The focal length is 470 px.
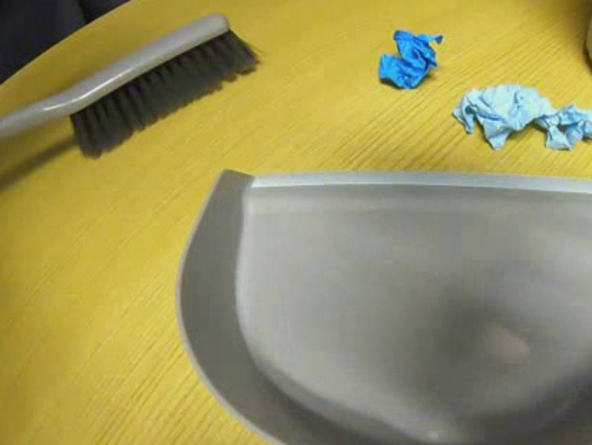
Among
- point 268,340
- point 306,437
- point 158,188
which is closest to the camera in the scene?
point 306,437

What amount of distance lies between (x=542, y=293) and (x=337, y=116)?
175 mm

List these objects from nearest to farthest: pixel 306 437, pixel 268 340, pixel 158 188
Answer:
1. pixel 306 437
2. pixel 268 340
3. pixel 158 188

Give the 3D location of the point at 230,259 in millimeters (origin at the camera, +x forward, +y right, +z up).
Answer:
(211, -31, -18)

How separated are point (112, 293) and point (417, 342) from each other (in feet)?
0.546

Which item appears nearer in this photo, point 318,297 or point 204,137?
point 318,297

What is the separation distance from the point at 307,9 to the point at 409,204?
309mm

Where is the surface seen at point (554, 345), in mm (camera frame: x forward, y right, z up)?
(155, 102, -54)

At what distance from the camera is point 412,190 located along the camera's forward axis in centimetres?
21.1

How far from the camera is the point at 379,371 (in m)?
0.169

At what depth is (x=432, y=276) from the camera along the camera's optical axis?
18.9cm

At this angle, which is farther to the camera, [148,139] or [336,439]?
[148,139]

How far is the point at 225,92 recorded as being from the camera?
0.332 m

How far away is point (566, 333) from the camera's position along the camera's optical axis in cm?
15.6

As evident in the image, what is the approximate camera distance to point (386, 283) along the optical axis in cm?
19.2

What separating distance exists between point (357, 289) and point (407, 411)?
0.206 feet

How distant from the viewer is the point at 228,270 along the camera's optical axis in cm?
20.8

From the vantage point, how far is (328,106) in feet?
0.954

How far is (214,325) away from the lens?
7.04 inches

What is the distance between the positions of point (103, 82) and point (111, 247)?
127 mm

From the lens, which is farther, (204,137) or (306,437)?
(204,137)

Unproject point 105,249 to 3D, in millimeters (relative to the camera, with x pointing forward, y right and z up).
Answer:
(261, -117, -12)

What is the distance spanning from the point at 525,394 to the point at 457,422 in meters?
0.030
